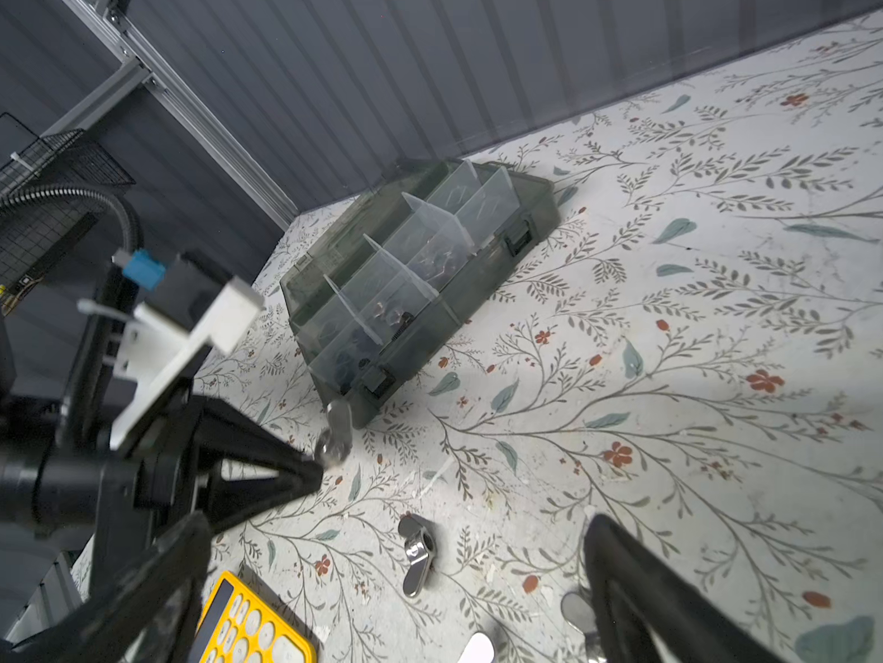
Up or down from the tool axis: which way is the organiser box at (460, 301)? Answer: down
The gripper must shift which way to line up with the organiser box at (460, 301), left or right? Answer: right
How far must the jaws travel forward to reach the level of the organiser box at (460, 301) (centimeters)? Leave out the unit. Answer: 27.2
